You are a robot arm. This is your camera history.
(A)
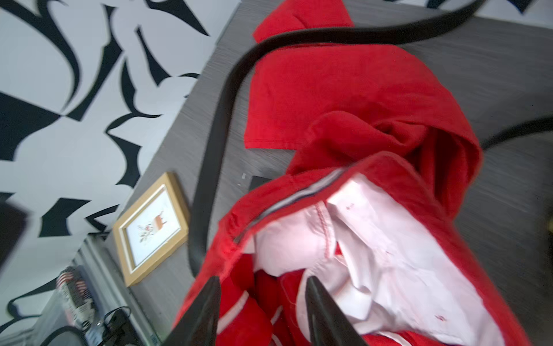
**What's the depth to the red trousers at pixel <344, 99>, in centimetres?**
The red trousers at pixel <344, 99> sits about 27.9 centimetres away.

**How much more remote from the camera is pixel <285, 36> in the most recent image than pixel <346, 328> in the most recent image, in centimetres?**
28.5 centimetres.

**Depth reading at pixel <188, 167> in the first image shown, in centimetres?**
That's 43.1 centimetres.

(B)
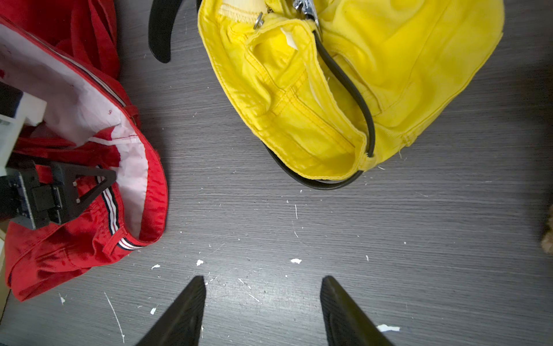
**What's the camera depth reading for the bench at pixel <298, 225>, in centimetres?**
Estimated at 24.4 centimetres.

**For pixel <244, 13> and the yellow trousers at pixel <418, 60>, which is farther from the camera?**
Farther: pixel <244, 13>

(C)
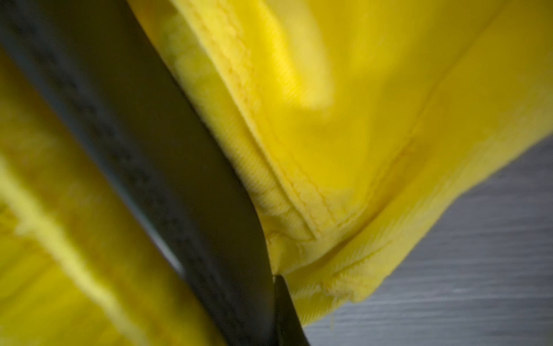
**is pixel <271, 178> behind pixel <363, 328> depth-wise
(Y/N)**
N

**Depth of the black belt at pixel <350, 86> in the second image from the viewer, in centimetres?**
Roughly 18.6 centimetres from the viewpoint.

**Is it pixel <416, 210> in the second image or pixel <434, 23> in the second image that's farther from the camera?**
Pixel <416, 210> in the second image is more distant.

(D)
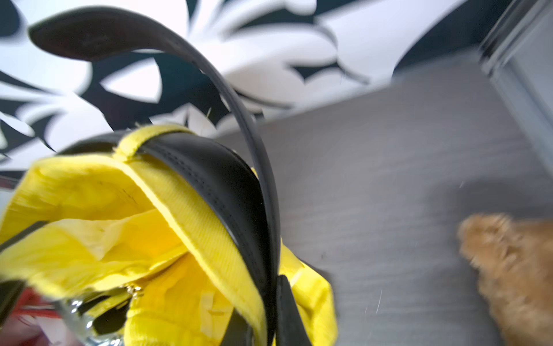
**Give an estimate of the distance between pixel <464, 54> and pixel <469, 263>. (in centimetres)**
~31.5 centimetres

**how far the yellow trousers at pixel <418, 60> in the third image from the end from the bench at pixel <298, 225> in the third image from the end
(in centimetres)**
Roughly 20.4 centimetres in a straight line.

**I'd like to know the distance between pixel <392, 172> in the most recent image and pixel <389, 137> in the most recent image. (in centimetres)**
My estimate is 5.9 centimetres.

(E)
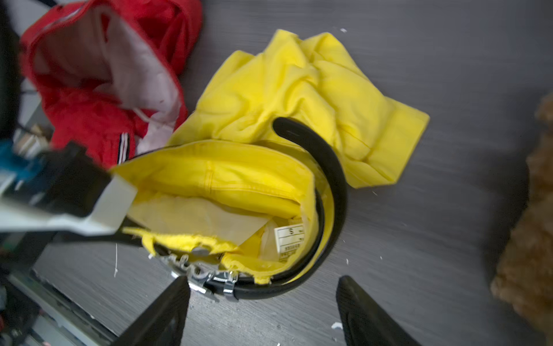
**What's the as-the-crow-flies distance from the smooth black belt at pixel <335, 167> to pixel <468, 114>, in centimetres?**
It's about 21.8 centimetres.

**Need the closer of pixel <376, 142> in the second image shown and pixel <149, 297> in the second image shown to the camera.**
Pixel <376, 142> in the second image shown is closest.

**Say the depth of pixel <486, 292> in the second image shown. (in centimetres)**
Somewhere near 19.2 centimetres.

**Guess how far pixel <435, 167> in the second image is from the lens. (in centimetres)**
About 20.9 centimetres from the camera.

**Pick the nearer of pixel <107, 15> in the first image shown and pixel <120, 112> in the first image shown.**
Should be pixel <107, 15> in the first image shown.

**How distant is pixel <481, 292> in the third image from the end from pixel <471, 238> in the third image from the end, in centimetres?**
Around 2.7 centimetres.

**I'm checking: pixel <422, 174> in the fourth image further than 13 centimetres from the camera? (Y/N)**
Y

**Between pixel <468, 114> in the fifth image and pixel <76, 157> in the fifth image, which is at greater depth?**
Pixel <468, 114> in the fifth image is the farther one.

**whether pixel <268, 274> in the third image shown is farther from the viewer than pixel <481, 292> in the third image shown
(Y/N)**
N

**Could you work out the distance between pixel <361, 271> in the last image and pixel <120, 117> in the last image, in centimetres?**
Estimated: 48.4 centimetres.

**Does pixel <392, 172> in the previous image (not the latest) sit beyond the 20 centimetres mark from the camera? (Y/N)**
Y

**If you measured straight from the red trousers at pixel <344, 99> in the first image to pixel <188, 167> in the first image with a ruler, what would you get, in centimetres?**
Close to 33.6 centimetres.

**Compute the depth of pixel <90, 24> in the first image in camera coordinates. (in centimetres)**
Estimated at 31.4 centimetres.

